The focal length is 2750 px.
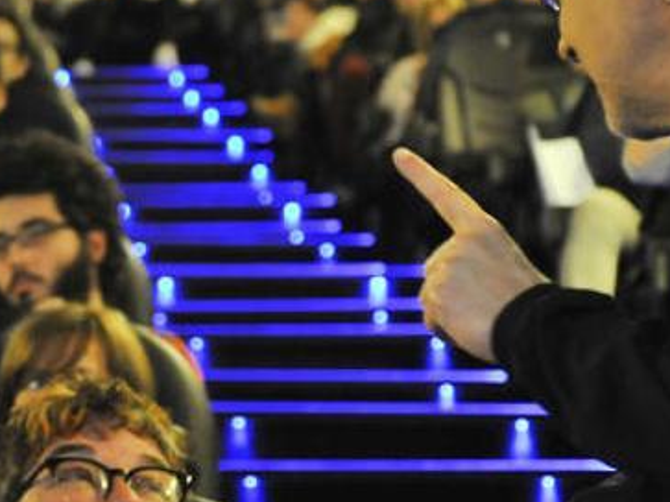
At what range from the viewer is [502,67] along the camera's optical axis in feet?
24.7

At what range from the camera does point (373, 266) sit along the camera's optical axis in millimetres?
6693

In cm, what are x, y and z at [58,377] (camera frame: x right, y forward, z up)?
(-30, 302, -14)

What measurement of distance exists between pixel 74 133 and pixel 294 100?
9.00ft

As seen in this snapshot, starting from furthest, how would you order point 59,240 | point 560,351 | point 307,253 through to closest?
1. point 307,253
2. point 59,240
3. point 560,351

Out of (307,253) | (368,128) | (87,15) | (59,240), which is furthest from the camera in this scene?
(87,15)

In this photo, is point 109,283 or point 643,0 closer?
point 643,0

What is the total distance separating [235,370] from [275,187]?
103 inches

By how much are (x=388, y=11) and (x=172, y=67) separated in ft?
8.57

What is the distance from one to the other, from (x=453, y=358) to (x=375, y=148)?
229 centimetres

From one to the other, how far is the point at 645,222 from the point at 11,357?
2.77 meters

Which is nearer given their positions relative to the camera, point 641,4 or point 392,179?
point 641,4

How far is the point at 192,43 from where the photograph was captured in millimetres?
12561

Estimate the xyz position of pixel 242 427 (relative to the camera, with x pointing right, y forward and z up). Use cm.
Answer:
(-17, 503, -32)

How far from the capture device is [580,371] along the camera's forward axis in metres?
1.60

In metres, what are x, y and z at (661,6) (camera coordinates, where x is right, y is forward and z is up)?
(0.20, 1.70, 0.15)

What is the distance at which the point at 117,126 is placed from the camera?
990 centimetres

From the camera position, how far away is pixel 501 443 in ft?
16.5

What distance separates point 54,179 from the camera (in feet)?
14.9

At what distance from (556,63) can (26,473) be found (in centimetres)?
509

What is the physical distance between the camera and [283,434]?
16.4 feet

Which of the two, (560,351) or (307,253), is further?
(307,253)

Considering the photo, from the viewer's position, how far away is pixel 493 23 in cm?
758
